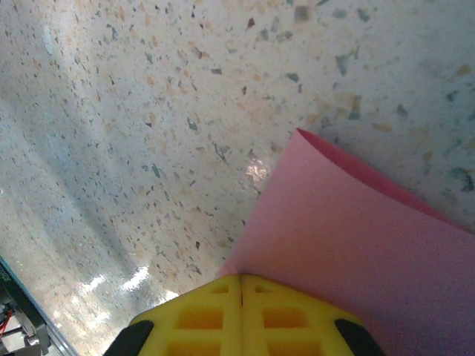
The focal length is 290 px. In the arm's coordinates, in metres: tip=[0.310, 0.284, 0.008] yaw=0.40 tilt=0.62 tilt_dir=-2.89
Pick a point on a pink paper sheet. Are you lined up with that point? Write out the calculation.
Pink paper sheet: pixel (334, 231)
Where the gripper would land if lowered vertically: (244, 287)
Error right in the picture: about 0.027 m
Error up in the picture: about 0.033 m
Picture right, in the arm's axes = (cos(yaw), sin(yaw)) = (cos(0.40), sin(0.40)) = (0.921, 0.389)
Picture up, in the arm's axes = (-sin(yaw), cos(yaw)) = (-0.389, 0.921)
Move = error right * picture right + error up * picture up = 0.027 * (0.921, 0.389) + 0.033 * (-0.389, 0.921) = (0.012, 0.041) m
New position = tip + move = (0.310, 0.284) + (0.012, 0.041) = (0.322, 0.325) m
Length of the move = sqrt(0.012^2 + 0.041^2) = 0.043 m
Lined up (within 0.02 m)? 0.043 >= 0.02, so no
